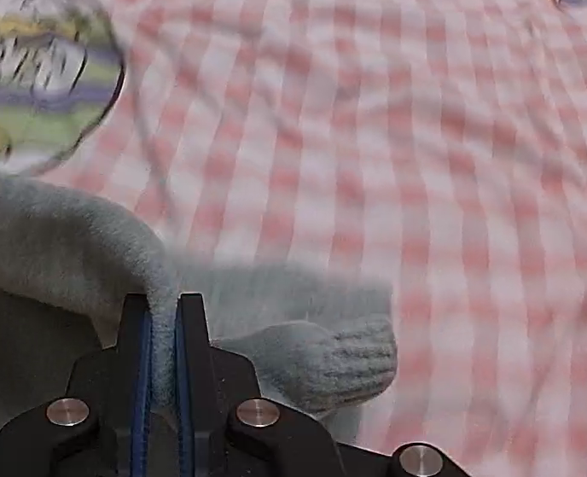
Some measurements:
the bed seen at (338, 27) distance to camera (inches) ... 14.4
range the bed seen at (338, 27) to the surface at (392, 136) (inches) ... 4.2
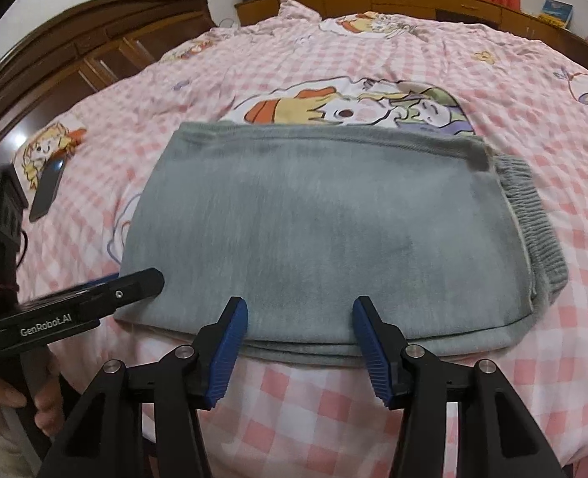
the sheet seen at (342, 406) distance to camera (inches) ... 4.4
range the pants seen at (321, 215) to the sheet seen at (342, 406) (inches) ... 4.3
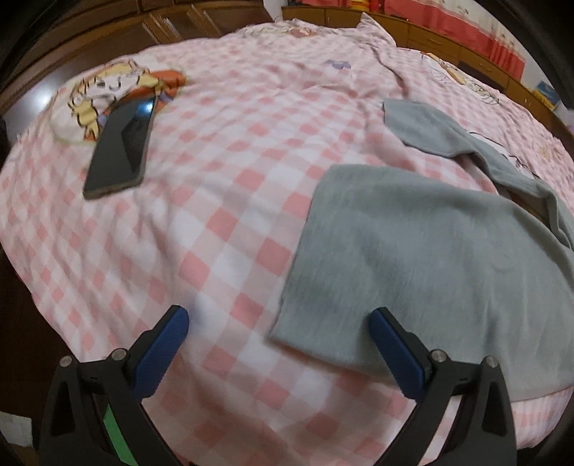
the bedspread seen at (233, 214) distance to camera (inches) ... 5.2
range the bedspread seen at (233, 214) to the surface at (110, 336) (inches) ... 5.9
